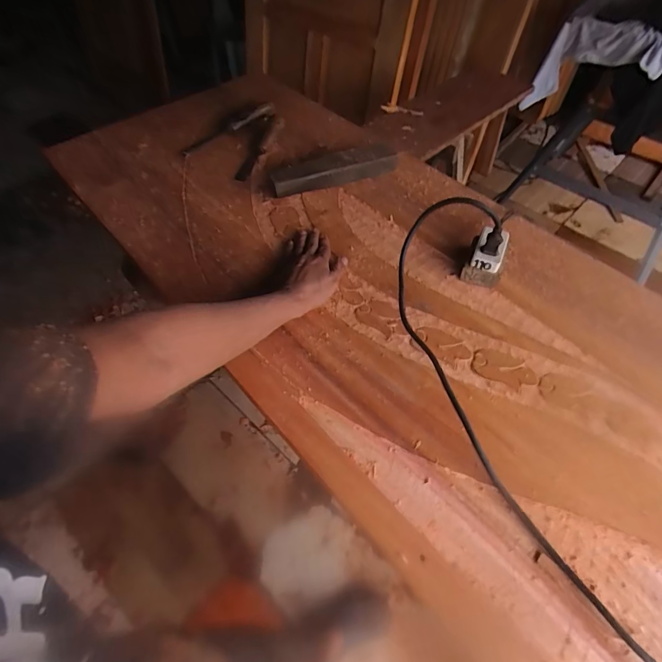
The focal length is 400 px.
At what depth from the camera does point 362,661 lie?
1.10 meters

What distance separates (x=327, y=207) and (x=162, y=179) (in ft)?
1.12

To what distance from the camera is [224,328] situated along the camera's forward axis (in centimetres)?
45.1

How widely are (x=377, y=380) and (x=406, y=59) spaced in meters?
1.52

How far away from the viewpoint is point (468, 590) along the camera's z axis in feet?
1.39

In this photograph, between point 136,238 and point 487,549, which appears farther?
point 136,238

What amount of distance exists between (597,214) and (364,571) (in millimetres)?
2042

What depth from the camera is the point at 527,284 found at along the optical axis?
65.8 centimetres

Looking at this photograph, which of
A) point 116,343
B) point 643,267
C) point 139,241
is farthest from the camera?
point 643,267

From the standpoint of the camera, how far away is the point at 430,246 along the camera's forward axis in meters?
0.72

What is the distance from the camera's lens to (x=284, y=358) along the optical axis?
58.2cm

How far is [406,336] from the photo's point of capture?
60.1cm

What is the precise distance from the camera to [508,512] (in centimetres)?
46.5

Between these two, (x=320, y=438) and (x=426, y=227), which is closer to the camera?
(x=320, y=438)

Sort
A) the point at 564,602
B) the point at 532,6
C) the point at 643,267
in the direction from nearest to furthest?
the point at 564,602, the point at 532,6, the point at 643,267

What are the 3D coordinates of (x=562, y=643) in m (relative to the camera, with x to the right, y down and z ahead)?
(0.227, 0.307, 0.396)

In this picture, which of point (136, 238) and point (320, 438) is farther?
point (136, 238)

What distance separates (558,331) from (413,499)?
13.42 inches

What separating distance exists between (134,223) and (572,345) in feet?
2.49

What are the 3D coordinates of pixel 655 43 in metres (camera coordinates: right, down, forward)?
(0.999, -0.883, 1.238)

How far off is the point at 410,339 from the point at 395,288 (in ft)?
0.34

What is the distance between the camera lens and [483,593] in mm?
422

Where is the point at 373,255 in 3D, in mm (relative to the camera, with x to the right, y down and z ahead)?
(74, -130, 699)
